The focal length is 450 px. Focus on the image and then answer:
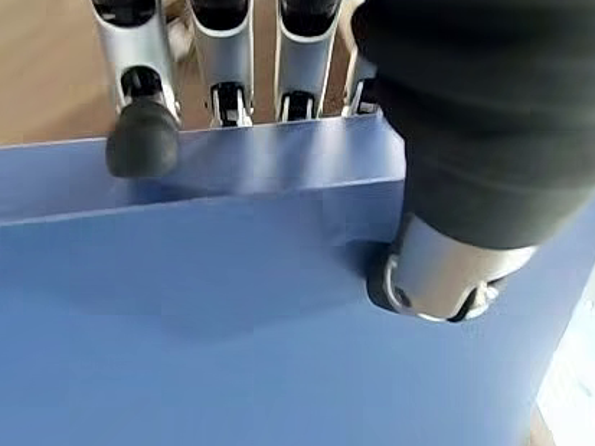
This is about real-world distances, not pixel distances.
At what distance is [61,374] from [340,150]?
8.3 cm

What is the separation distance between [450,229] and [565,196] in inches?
0.65

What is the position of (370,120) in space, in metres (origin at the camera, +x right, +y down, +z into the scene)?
(0.020, -0.028, 0.125)

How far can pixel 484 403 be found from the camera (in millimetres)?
155

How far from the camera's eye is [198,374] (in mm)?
110

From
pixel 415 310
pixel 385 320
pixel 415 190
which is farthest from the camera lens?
pixel 385 320

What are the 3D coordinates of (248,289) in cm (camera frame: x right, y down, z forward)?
(-1.1, 1.5, 10.1)

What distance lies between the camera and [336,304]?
0.364ft

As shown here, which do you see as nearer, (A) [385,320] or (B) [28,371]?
(B) [28,371]

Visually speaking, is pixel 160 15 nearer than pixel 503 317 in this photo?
Yes

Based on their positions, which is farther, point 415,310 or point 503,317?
point 503,317

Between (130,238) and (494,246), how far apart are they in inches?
2.61

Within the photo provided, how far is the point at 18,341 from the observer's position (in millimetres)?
93

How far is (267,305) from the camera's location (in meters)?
0.105

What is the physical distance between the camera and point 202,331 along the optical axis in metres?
0.104

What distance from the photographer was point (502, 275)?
0.276 feet

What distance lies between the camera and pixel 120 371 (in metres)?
0.103

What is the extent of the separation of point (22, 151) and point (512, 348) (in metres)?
0.147

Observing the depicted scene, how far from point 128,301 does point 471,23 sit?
0.081m

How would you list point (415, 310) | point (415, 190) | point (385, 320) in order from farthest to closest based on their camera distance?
point (385, 320), point (415, 310), point (415, 190)

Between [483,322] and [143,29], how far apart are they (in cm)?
11.9

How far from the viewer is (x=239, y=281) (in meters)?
0.100

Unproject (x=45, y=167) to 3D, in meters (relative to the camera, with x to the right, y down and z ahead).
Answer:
(-0.058, -0.013, 0.099)
